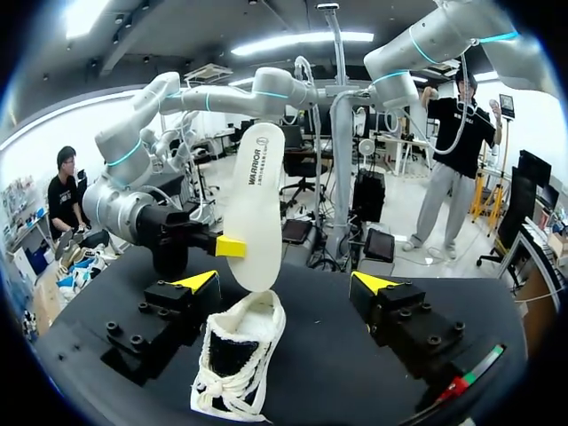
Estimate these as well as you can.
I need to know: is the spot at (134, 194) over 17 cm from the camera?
Yes

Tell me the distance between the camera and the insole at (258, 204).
~24.9 cm

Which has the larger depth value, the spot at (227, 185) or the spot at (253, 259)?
The spot at (227, 185)

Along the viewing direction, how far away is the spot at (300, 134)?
~160.5 cm

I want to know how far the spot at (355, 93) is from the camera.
~70.6 cm

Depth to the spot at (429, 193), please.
~126.7 cm

